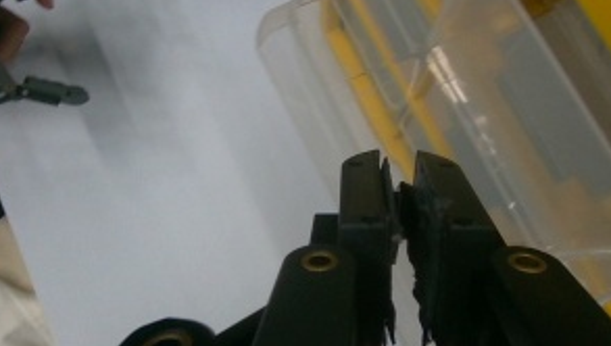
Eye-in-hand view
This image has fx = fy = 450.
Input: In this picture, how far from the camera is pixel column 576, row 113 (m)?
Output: Looks like 0.134 metres.
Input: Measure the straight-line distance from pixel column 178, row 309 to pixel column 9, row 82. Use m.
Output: Somewhere around 0.218 metres.
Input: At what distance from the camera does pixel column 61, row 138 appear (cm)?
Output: Around 44.6 centimetres.
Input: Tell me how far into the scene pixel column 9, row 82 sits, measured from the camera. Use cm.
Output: Approximately 33.9 centimetres.
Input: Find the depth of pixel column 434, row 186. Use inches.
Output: Looks like 3.5 inches.
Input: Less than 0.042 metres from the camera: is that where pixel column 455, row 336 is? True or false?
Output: False.
